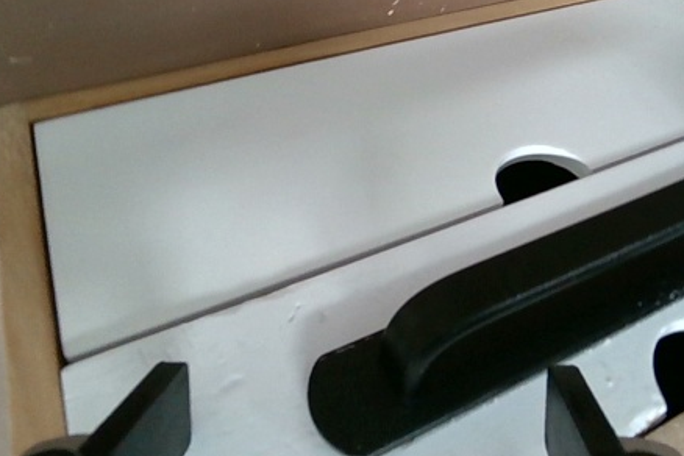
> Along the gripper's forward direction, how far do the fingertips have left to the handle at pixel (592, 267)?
1.8 cm
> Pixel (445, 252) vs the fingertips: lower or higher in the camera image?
higher
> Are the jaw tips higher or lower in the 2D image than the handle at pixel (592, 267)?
lower
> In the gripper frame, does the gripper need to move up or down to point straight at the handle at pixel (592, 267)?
up
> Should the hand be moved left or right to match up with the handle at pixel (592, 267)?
right
